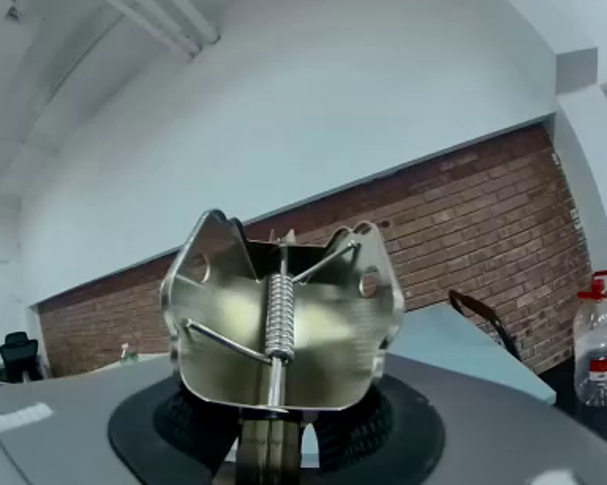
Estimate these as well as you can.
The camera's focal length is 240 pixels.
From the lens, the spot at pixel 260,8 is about 1193 mm away.
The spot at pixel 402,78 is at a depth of 988 mm.
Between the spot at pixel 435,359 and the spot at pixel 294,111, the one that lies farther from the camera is the spot at pixel 294,111.
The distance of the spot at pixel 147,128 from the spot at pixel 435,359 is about 2070 mm.
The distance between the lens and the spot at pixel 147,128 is 1408 mm.
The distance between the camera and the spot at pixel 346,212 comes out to 1191 mm.
